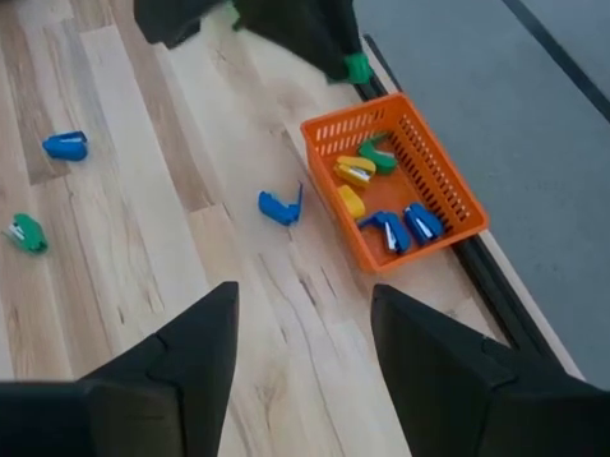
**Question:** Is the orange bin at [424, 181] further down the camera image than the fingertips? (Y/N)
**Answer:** N

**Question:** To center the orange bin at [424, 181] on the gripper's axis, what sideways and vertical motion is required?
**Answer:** right 14.1 centimeters, then down 4.3 centimeters

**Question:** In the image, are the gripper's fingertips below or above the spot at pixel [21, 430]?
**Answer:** above

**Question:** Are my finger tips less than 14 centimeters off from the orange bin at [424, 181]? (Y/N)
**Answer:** N

